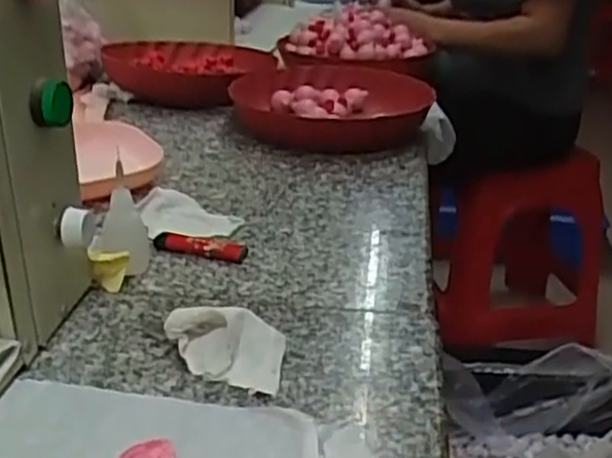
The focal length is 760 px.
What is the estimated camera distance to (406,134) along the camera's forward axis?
2.952 ft

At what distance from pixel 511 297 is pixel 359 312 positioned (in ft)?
5.68

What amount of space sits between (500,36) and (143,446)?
3.856 ft

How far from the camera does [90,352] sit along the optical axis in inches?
19.02

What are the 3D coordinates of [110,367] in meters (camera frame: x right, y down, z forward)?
(-0.119, 0.084, 0.467)

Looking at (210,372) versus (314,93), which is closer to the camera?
(210,372)

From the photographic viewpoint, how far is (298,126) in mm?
827

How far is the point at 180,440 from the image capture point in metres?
0.40

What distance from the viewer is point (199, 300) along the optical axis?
22.01 inches

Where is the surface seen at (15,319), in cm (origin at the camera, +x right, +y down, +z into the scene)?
(-16.9, 5.3, 45.0)

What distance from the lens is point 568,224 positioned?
2.28 m

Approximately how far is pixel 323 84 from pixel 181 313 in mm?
594

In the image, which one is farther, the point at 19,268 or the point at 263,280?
the point at 263,280

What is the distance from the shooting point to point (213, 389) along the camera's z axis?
0.45m

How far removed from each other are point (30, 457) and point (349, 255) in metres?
0.31

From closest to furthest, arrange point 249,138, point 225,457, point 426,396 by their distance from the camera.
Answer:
1. point 225,457
2. point 426,396
3. point 249,138

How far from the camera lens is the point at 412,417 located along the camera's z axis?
429 millimetres

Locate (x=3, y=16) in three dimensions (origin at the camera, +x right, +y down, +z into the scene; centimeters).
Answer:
(-16.1, -11.3, 41.1)

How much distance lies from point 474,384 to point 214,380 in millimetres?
954

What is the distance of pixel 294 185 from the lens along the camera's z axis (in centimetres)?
77.7

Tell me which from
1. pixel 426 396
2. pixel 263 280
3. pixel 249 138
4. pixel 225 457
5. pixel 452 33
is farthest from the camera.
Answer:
pixel 452 33

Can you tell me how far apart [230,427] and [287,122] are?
480 millimetres

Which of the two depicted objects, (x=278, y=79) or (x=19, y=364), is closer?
(x=19, y=364)
